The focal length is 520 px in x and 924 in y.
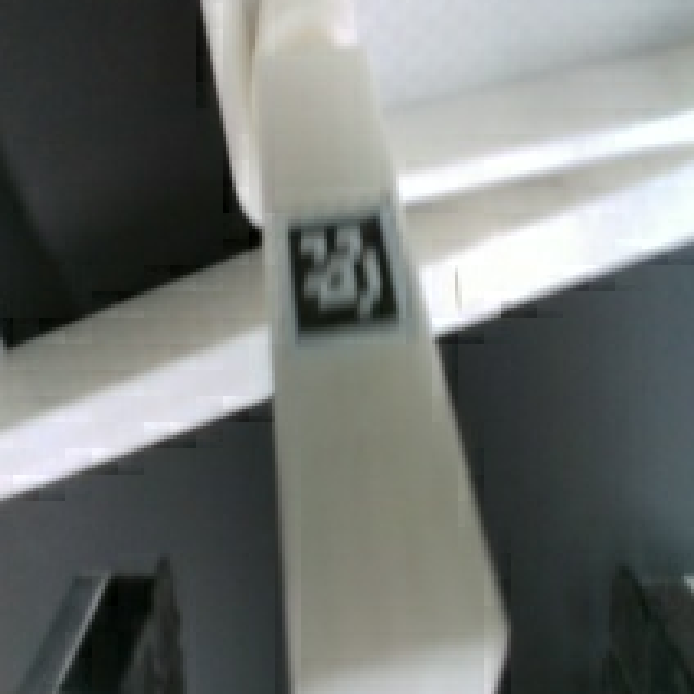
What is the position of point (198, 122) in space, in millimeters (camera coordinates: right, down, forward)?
(-54, -46, 189)

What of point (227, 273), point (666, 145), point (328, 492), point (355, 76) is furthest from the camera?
point (227, 273)

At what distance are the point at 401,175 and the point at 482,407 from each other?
4.41 inches

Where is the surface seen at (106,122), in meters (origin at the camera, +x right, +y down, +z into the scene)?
(-0.086, -0.045, 0.187)

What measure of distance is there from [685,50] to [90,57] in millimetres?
211

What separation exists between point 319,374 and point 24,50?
0.145 meters

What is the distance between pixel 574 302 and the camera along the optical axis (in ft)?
0.772

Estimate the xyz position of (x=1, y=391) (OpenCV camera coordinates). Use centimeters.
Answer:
(-14.0, 1.0, 21.3)

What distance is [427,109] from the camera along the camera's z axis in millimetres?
186

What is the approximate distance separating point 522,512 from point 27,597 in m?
0.277

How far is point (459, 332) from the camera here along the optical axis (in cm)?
23.7

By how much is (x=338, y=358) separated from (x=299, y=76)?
0.188 ft

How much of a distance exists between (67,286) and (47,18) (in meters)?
0.065

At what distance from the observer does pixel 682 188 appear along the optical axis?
178mm

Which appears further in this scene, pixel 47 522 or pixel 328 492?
pixel 47 522

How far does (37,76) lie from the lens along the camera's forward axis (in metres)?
0.180

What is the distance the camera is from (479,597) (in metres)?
0.075

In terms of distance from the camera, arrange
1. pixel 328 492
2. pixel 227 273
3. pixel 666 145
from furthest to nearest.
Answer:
pixel 227 273, pixel 666 145, pixel 328 492

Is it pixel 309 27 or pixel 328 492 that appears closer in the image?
pixel 328 492

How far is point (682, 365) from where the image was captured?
0.256m

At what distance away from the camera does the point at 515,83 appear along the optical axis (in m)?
0.189

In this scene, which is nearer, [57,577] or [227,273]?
[227,273]

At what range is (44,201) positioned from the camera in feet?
0.651
